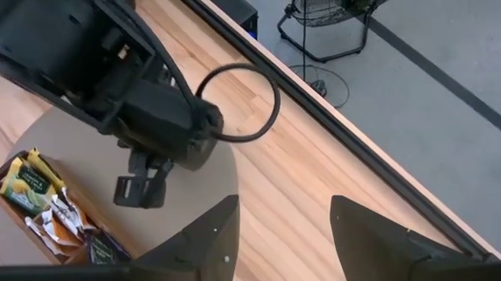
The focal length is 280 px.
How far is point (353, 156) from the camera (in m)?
0.47
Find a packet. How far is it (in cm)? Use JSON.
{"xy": [28, 188], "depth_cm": 37.7}
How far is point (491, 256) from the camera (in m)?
0.41
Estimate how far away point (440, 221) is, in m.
0.43
